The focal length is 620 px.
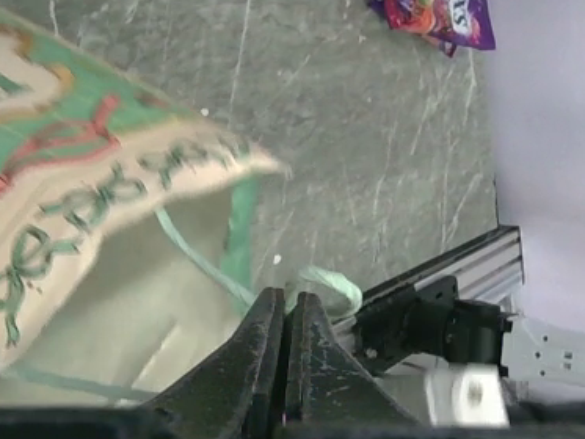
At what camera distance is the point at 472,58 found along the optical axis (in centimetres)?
83.7

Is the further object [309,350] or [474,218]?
[474,218]

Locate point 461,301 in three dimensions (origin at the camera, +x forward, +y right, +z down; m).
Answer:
(0.689, 0.193, 0.094)

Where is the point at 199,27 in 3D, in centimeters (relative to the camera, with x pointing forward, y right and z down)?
(53.8, -8.0, -16.6)

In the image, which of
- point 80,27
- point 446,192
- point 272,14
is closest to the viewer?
point 80,27

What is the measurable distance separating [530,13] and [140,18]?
0.578m

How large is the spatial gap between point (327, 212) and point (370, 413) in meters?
0.577

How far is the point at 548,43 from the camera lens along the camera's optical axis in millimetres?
831

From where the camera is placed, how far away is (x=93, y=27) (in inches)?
18.67

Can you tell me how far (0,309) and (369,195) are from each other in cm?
55.7

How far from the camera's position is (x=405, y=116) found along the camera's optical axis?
73.7 cm

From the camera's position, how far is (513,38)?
0.865 metres

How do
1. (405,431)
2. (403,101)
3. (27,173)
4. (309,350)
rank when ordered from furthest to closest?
(403,101), (27,173), (309,350), (405,431)

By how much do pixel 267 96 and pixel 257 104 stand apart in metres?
0.014

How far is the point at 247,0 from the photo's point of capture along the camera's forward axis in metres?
0.571

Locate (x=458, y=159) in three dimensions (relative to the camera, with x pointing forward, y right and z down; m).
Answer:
(0.822, 0.225, -0.081)

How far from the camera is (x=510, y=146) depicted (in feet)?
2.979

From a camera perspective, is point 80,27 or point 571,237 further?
point 571,237

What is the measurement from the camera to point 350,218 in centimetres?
67.8

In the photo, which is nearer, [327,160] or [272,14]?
[272,14]

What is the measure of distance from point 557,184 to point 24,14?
72.3 cm

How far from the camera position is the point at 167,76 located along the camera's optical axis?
51.8 cm

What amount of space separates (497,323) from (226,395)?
1.929 feet
